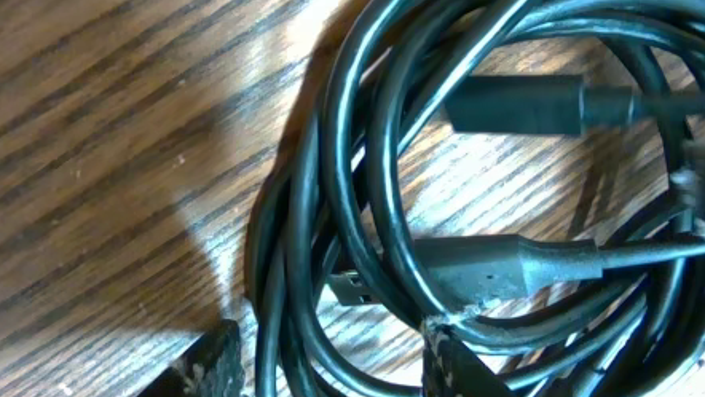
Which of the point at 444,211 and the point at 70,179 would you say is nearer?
the point at 70,179

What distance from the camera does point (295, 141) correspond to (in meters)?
0.09

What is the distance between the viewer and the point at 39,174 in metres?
0.08

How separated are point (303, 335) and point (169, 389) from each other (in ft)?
0.11

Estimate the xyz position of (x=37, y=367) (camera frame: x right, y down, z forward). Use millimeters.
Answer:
(-56, 30, 92)

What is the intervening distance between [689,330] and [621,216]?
3.1 centimetres

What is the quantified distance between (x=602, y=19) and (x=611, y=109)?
0.02 meters

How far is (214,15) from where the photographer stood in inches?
3.07

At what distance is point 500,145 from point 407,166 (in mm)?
23

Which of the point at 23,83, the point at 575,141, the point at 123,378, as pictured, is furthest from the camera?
the point at 575,141

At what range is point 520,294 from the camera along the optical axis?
0.10 meters

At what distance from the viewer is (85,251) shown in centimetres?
8.6

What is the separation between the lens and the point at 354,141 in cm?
9.4

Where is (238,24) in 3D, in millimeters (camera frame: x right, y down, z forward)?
(-18, -27, 80)

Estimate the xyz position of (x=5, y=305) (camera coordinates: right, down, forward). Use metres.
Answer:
(-0.057, 0.018, 0.084)

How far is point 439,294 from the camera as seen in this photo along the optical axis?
0.10 metres

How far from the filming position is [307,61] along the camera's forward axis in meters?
0.09

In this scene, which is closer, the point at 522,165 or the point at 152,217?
the point at 152,217

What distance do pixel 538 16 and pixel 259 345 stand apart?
3.13 inches

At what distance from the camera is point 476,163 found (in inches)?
4.38

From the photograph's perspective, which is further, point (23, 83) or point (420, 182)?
point (420, 182)

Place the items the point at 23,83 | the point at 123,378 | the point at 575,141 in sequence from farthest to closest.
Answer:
the point at 575,141, the point at 123,378, the point at 23,83

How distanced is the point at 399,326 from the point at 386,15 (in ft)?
0.23
